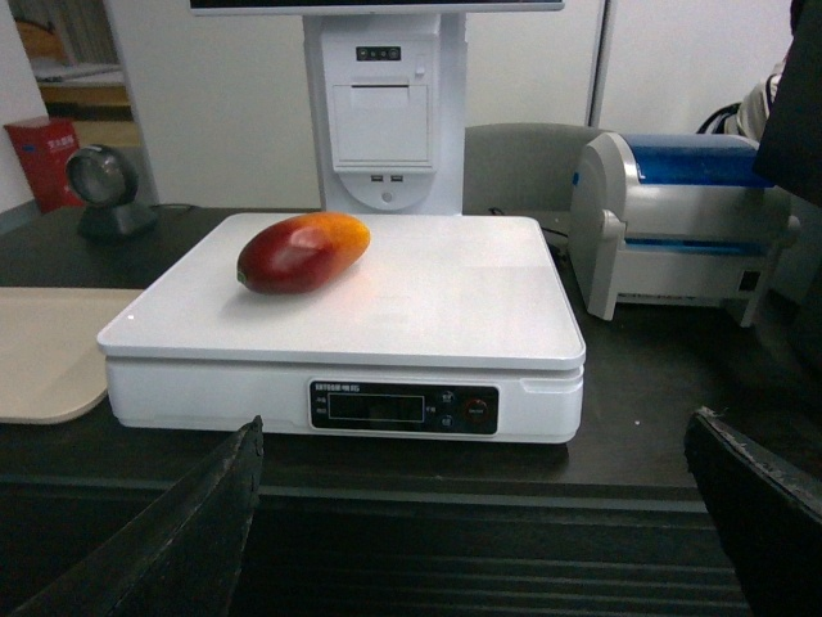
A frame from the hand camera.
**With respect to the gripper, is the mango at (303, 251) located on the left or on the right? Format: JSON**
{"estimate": "left"}

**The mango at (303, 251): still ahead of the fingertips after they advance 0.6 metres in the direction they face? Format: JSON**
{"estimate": false}

